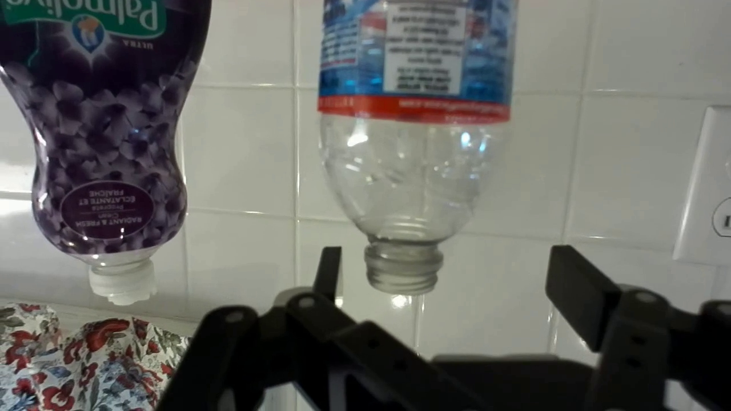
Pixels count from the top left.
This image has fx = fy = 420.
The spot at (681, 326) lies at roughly 4 in from the camera.
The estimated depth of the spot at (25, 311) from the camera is 15 in.
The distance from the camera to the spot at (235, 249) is 15 in.
